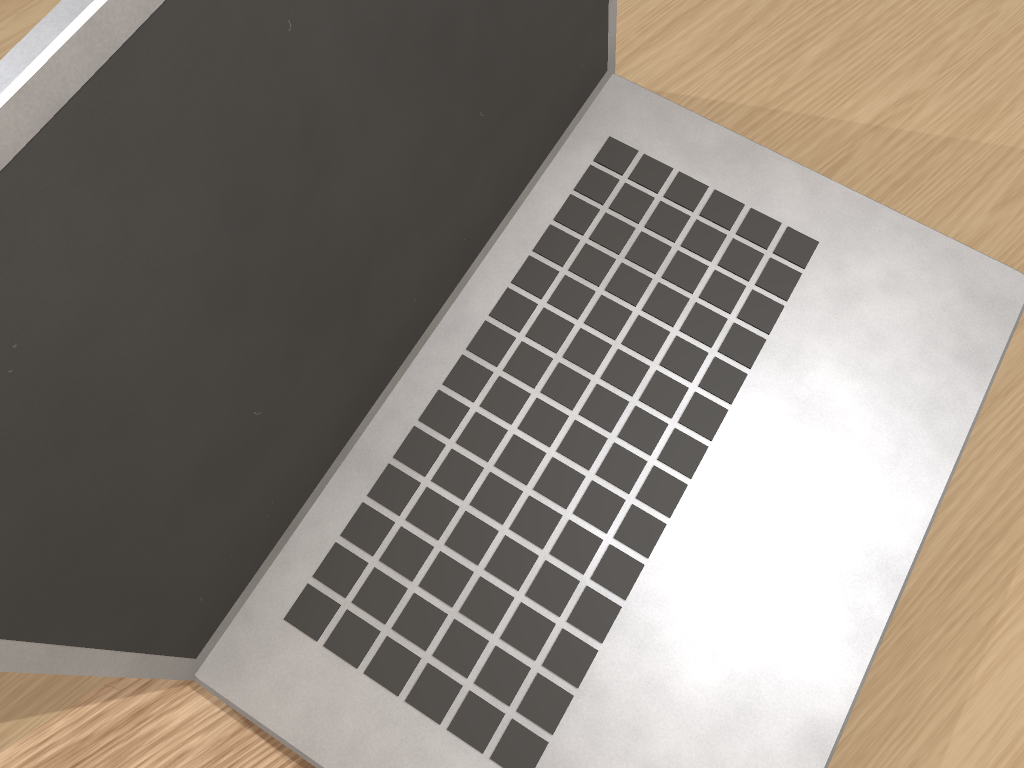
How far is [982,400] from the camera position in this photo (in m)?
0.33

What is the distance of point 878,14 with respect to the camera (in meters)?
0.41

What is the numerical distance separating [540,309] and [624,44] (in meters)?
0.17

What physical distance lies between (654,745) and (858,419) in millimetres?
159

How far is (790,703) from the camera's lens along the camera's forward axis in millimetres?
291

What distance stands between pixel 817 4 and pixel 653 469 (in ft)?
0.92

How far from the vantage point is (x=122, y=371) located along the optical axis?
0.19 metres

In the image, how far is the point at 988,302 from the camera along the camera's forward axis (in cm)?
34.5

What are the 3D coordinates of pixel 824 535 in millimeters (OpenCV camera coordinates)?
(127, 62, 311)

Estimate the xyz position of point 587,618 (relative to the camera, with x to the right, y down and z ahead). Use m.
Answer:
(0.030, 0.092, 0.299)

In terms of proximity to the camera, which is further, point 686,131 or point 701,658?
point 686,131

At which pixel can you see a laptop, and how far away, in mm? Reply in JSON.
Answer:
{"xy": [458, 388], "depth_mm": 329}

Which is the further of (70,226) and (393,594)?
(393,594)

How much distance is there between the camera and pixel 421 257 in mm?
295

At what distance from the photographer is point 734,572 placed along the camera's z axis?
0.31 metres

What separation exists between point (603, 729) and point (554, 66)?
26.6 cm

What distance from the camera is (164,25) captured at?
0.15 metres

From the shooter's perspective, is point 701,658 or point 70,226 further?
point 701,658
